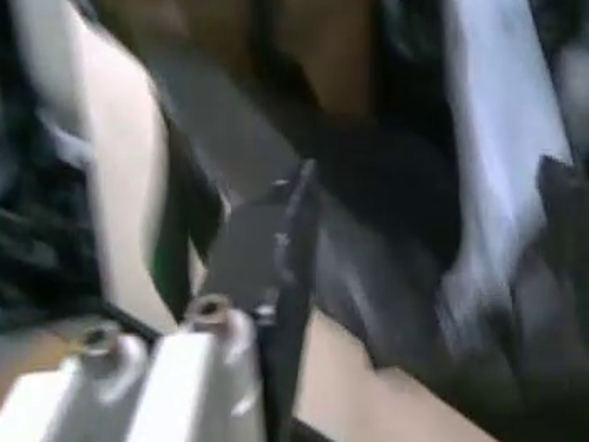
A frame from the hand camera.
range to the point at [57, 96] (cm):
105.9
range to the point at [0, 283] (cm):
88.4
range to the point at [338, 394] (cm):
59.6
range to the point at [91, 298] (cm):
87.2
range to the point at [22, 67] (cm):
110.2
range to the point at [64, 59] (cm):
101.9
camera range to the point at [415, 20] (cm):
34.8
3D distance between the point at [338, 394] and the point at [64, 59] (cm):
71.5
